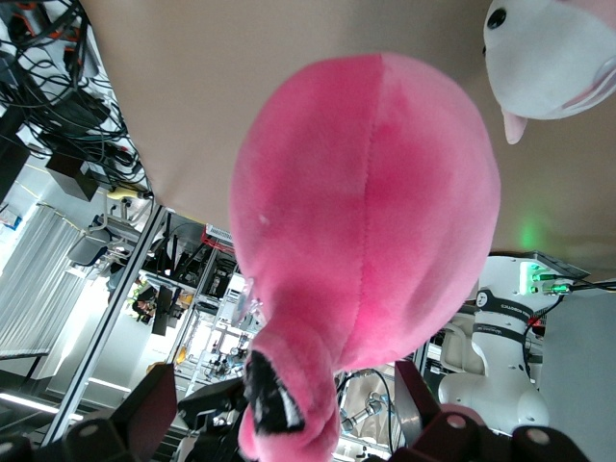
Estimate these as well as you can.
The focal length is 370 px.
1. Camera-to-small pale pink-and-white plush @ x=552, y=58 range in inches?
about 10.2 in
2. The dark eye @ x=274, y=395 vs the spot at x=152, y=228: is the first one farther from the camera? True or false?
false
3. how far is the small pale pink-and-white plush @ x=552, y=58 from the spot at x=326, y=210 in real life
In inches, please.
about 7.7 in
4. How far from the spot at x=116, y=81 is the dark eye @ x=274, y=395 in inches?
about 29.7 in
